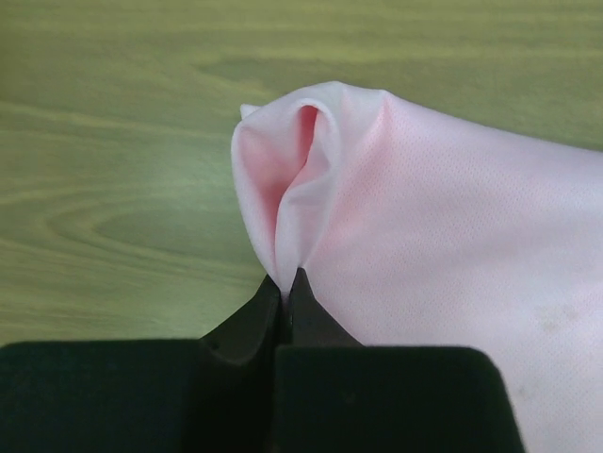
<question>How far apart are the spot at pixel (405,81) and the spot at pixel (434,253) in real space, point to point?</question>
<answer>Approx. 7.5 centimeters.</answer>
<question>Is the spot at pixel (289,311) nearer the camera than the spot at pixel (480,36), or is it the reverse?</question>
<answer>The spot at pixel (289,311).</answer>
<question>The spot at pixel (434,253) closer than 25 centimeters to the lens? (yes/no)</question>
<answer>Yes.</answer>
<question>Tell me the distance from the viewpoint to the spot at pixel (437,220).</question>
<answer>Approx. 15.3 centimeters.</answer>
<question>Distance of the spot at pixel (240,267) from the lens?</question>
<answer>Approx. 17.1 centimeters.</answer>
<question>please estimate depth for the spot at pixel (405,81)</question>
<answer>Approx. 15.9 centimeters.</answer>
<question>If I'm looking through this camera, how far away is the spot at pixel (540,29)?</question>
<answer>Approx. 15.4 centimeters.</answer>
